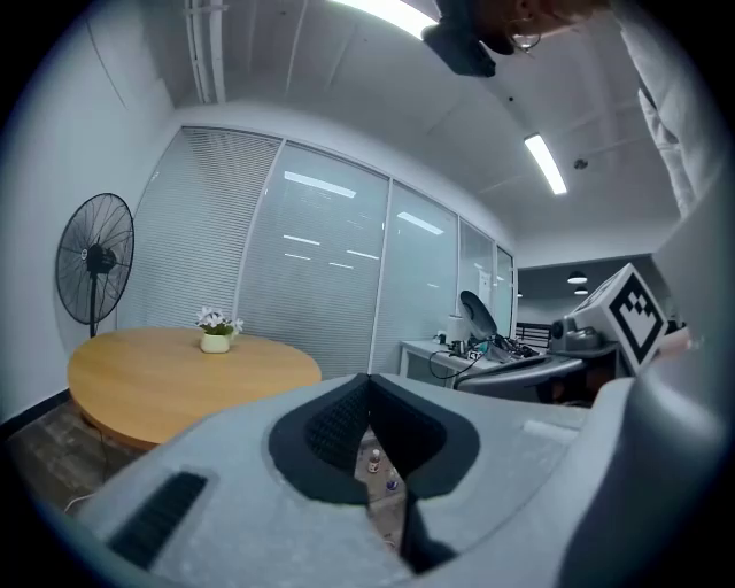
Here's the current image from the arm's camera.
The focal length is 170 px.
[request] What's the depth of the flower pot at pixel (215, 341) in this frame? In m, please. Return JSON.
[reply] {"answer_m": 0.58}
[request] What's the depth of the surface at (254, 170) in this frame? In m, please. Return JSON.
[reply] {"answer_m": 1.08}
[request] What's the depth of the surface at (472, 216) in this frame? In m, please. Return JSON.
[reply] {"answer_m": 2.31}
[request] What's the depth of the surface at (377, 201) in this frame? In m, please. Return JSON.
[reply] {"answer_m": 1.56}
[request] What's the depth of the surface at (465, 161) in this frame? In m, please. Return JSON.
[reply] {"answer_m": 2.32}
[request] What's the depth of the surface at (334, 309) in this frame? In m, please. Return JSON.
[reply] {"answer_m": 1.34}
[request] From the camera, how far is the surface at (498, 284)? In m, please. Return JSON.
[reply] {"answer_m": 2.62}
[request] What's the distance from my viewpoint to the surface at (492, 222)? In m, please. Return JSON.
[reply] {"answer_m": 2.61}
